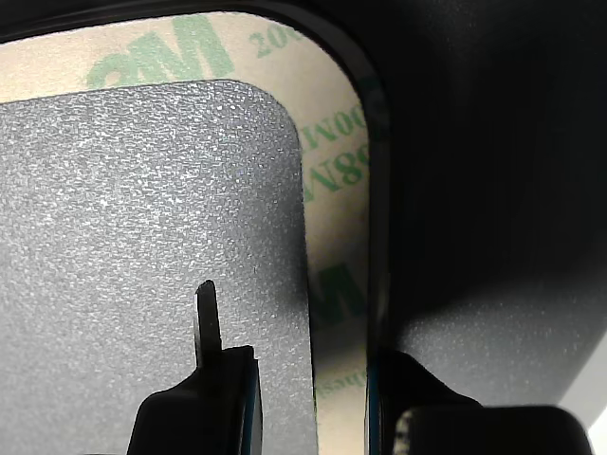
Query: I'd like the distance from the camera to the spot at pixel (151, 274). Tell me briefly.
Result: Somewhere near 137 millimetres.
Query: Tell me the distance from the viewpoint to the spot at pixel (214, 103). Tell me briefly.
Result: The depth is 116 millimetres.
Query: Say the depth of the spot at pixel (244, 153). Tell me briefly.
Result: 122 millimetres or so.
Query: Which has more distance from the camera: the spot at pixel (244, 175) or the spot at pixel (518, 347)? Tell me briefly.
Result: The spot at pixel (518, 347).
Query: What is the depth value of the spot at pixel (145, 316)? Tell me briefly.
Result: Maybe 144 millimetres.
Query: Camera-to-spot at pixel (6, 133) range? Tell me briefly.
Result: Looks like 120 millimetres.
